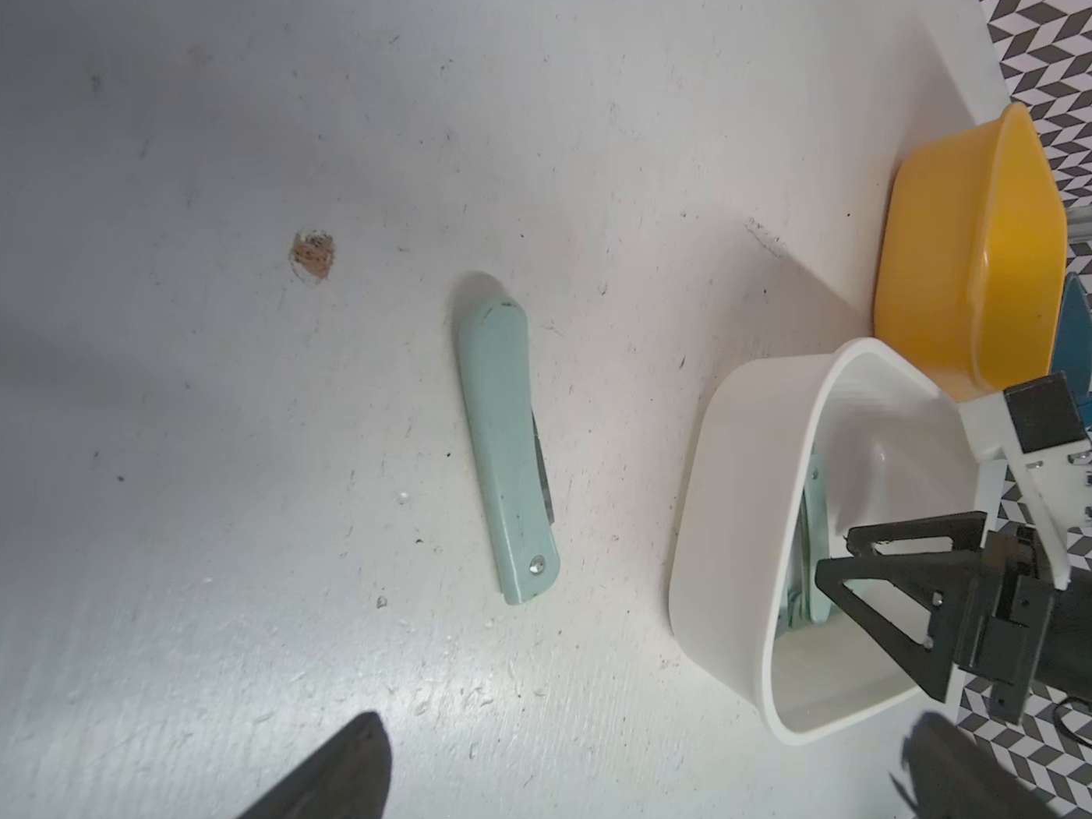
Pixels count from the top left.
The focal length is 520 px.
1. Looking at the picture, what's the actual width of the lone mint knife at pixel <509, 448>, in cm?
I'd put it at 2.3 centimetres.
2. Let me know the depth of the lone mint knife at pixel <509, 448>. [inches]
Roughly 7.1 inches from the viewpoint.
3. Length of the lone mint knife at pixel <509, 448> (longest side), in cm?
It measures roughly 10.3 centimetres.
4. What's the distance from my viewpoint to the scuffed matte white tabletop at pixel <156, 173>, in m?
Roughly 0.119 metres from the viewpoint.
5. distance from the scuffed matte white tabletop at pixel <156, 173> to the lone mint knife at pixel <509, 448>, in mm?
~110 millimetres
